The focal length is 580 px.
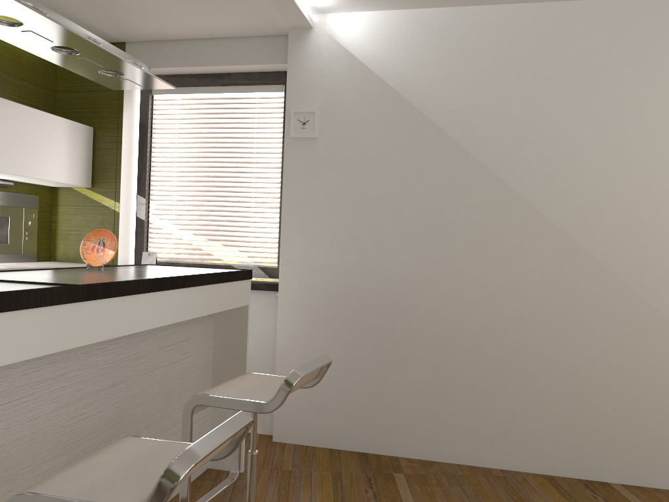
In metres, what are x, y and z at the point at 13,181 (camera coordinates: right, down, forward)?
(-2.16, -0.47, 3.89)

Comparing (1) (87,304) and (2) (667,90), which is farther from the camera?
(2) (667,90)

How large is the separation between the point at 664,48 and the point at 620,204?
0.89 m

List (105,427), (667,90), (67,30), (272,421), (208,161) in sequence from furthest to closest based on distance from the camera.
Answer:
(208,161), (272,421), (667,90), (105,427), (67,30)

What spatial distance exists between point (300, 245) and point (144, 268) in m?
1.05

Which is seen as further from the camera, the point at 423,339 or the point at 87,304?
the point at 423,339

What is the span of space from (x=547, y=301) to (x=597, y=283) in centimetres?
29

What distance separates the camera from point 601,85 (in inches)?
130

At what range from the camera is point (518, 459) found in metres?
3.41

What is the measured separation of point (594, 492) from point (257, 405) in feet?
7.18

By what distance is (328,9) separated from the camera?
361 centimetres

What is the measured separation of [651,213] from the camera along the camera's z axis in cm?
325

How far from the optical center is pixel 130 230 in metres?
4.28

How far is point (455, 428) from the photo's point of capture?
350cm

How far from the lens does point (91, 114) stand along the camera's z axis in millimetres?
4185

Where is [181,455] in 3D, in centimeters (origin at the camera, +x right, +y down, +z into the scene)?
(-31, 42, 118)

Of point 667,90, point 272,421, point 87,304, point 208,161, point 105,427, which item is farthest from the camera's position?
point 208,161

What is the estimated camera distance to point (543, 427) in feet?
11.1

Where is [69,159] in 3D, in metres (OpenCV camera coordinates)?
(-1.80, -0.62, 3.93)

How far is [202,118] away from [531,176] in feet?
7.60

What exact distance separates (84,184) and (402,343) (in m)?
2.47

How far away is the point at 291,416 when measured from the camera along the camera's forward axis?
373 centimetres

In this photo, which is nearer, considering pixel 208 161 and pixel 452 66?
pixel 452 66
